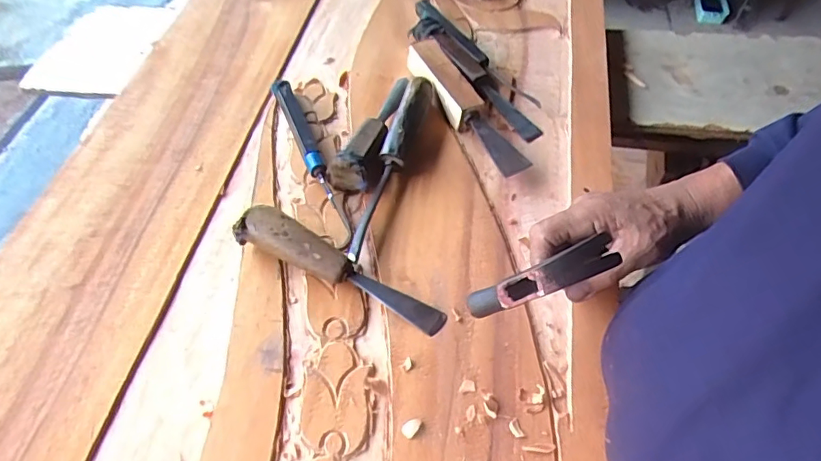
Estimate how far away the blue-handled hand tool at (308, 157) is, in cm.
58.0
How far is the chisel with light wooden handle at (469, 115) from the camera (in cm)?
60.5
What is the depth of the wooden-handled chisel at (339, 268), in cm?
47.8
